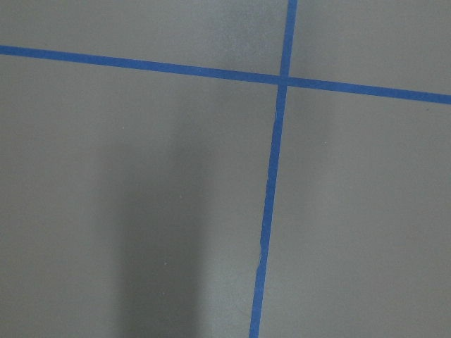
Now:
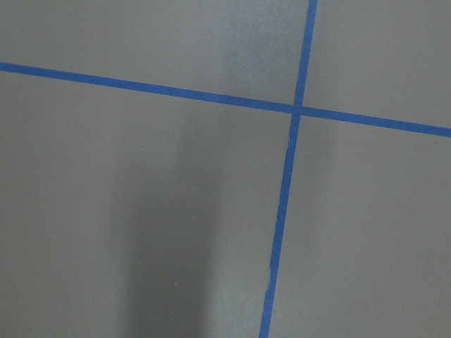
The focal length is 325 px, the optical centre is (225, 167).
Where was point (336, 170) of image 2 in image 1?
[325, 141]
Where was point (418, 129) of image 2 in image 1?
[408, 96]
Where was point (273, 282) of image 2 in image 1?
[264, 258]
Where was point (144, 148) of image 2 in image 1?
[126, 126]
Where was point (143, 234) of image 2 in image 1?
[129, 215]
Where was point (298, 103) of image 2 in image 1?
[284, 73]
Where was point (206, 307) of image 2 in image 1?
[197, 286]
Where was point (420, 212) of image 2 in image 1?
[412, 181]
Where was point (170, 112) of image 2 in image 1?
[152, 88]
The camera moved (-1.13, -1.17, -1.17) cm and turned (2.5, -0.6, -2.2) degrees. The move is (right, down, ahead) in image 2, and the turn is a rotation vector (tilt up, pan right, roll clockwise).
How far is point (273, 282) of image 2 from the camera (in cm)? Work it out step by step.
Match in image 1: (264, 258)
Lens distortion: small
Corrected for the turn = (264, 258) rotated by (-2.5, 0.6, 2.2) degrees = (264, 275)
Disparity in x = 264 - 273 = -9 px, too small to triangulate
Depth ≈ 36.8 cm
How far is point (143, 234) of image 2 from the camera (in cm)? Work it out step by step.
Match in image 1: (129, 215)
Lens distortion: small
Corrected for the turn = (129, 215) rotated by (-2.5, 0.6, 2.2) degrees = (130, 226)
Disparity in x = 130 - 143 = -13 px
Pixels from centre = 130 - 225 = -95 px
Depth = (focal length × move right - pixels from centre × move ahead) / disparity = (325 × (-1.13) - (-95) × (-1.17)) / (-13) = (-367.25 - 111.15) / (-13) = -478.4 / (-13) = 36.8 cm
